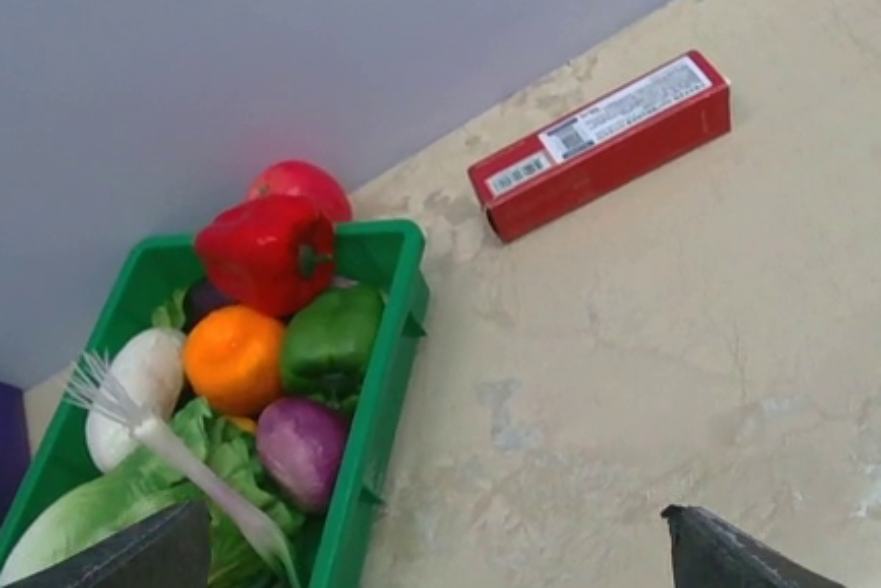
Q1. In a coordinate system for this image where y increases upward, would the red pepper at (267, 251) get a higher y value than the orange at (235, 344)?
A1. yes

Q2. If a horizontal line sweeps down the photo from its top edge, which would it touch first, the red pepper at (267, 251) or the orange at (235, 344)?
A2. the red pepper

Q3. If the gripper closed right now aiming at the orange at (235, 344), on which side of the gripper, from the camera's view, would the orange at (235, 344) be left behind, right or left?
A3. left

